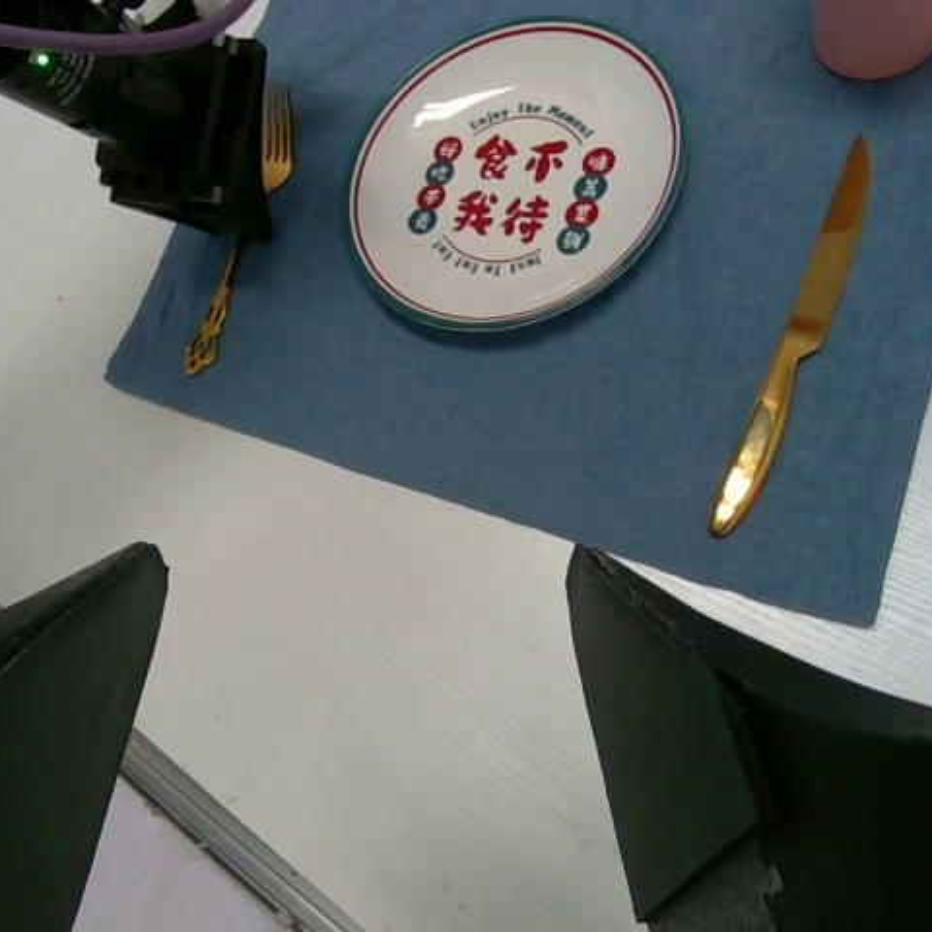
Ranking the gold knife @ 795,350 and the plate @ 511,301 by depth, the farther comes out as the plate.
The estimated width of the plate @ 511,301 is 0.196 meters.
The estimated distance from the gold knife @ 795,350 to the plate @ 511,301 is 0.147 meters.
